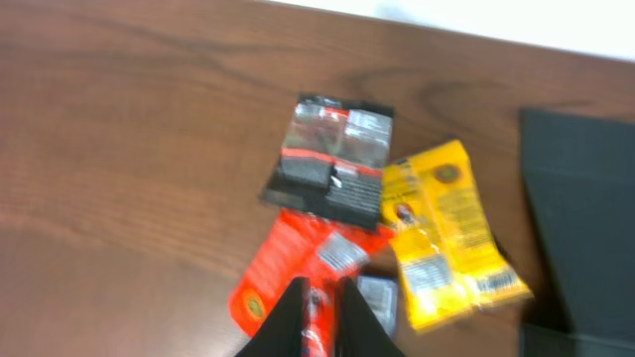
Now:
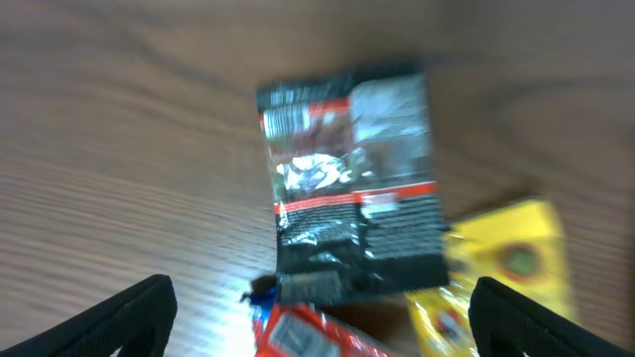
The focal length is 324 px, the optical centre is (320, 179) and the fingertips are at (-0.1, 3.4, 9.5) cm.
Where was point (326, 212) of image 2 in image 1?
[312, 161]
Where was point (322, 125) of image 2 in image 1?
[329, 118]
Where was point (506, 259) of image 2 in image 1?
[438, 172]
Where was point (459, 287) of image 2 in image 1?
[408, 190]
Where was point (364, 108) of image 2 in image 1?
[356, 119]
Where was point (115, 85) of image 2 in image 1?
[193, 83]
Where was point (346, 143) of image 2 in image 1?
[339, 131]
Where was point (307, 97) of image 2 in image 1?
[325, 103]
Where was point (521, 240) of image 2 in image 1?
[447, 163]
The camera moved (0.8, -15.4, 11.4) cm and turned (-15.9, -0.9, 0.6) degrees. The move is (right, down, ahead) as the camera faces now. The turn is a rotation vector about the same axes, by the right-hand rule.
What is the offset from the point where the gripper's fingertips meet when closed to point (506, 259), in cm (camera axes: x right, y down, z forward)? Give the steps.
Same point in image 1: (438, 172)
Lens distortion: small
Corrected for the turn = (438, 172) rotated by (15.9, 0.9, -0.6) degrees = (449, 77)
Disparity in y = 77 - 259 = -182 px
Pixels from centre = 77 - 179 = -102 px
Depth = (focal length * move down - pixels from centre * move ahead) / disparity = (324 * (-15.4) - (-102) * 11.4) / (-182) = (-4989.6 - (-1162.8)) / (-182) = -3826.8 / (-182) = 21.0 cm
Right of the camera ~ 12.2 cm
Down from the camera ~ 5.3 cm
Offset = (right, down, depth) - fingertips = (12.2, 5.3, 21.0) - (-0.1, 3.4, 9.5) = (12.3, 1.9, 11.5) cm
Would closing now pinch that exact spot? no
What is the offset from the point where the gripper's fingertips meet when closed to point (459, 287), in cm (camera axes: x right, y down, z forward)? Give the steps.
Same point in image 1: (408, 190)
Lens distortion: small
Corrected for the turn = (408, 190) rotated by (15.9, 0.9, -0.6) degrees = (416, 97)
Disparity in y = 97 - 287 = -190 px
Pixels from centre = 97 - 179 = -82 px
Depth = (focal length * move down - pixels from centre * move ahead) / disparity = (324 * (-15.4) - (-82) * 11.4) / (-190) = (-4989.6 - (-934.8)) / (-190) = -4054.8 / (-190) = 21.3 cm
Right of the camera = (x - centre x) * depth / focal length = (459 - 320) * 21.3 / 324 = 9.1 cm
Down from the camera = (y - centre y) * depth / focal length = (287 - 179) * 21.3 / 324 = 7.1 cm
Offset = (right, down, depth) - fingertips = (9.1, 7.1, 21.3) - (-0.1, 3.4, 9.5) = (9.2, 3.7, 11.8) cm
Would closing now pinch that exact spot? no
